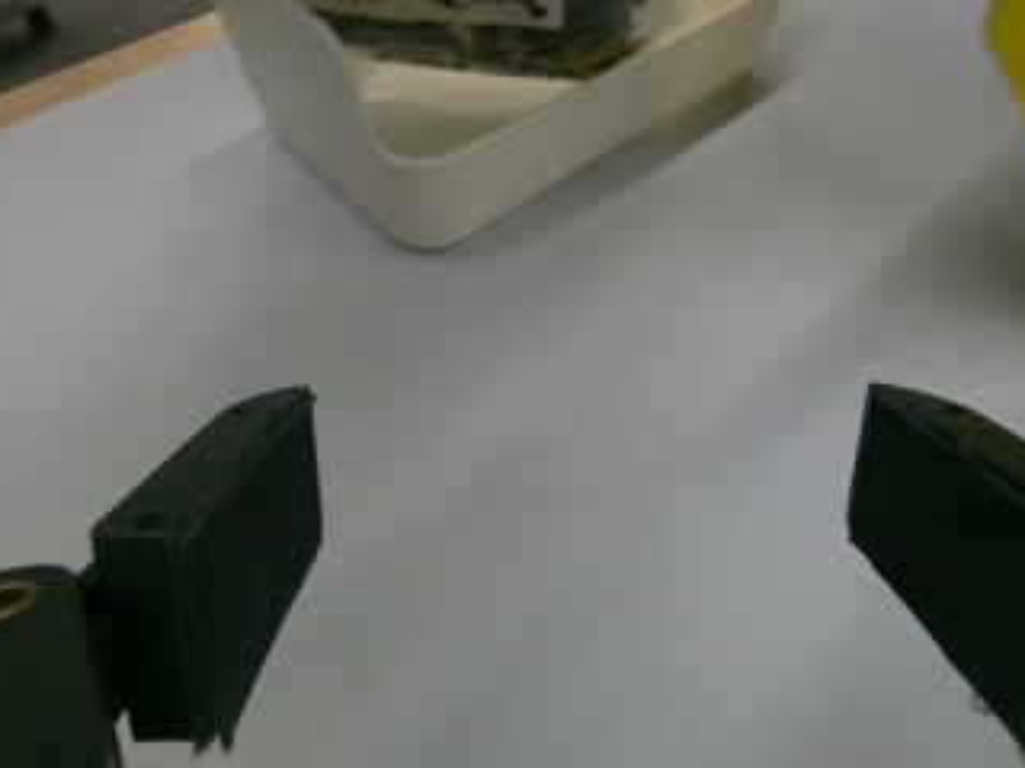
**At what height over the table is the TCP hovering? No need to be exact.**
Roughly 10 centimetres.

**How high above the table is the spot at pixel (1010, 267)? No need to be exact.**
Roughly 0 centimetres.

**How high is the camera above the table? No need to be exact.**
Roughly 19 centimetres.

